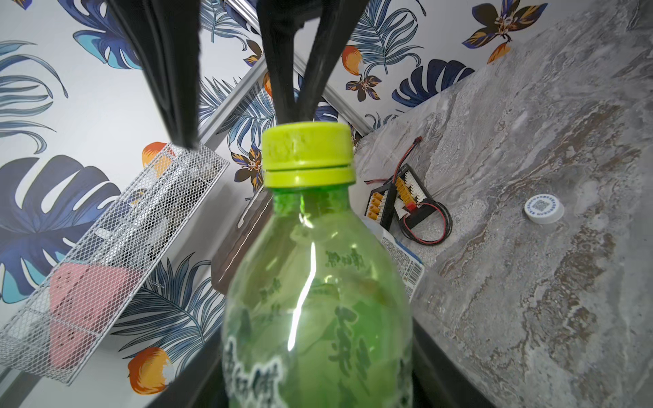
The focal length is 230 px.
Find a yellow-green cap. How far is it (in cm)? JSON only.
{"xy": [307, 152], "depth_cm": 6.7}
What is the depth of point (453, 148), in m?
0.424
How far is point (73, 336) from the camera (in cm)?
34.0
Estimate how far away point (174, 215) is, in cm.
42.2
